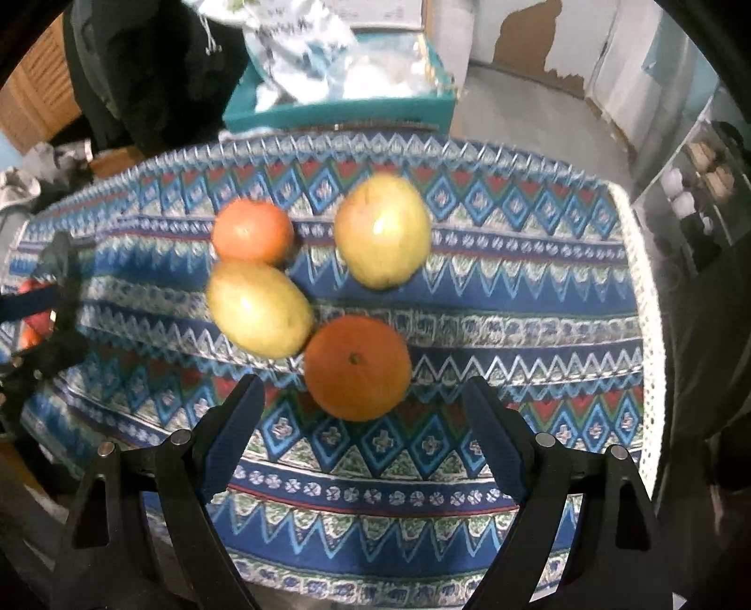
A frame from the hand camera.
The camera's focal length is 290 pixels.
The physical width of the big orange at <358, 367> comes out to 6.4 cm.
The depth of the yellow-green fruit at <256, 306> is 16.7 cm.
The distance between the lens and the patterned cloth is 16.0 cm.
